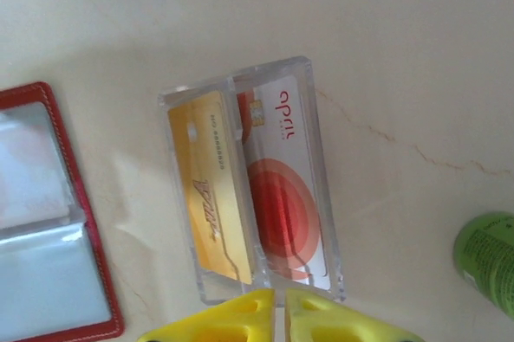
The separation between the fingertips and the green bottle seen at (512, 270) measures 5 inches.
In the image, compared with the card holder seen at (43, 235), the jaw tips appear lower.
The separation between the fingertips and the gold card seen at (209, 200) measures 3 inches.
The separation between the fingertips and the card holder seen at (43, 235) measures 7 inches.
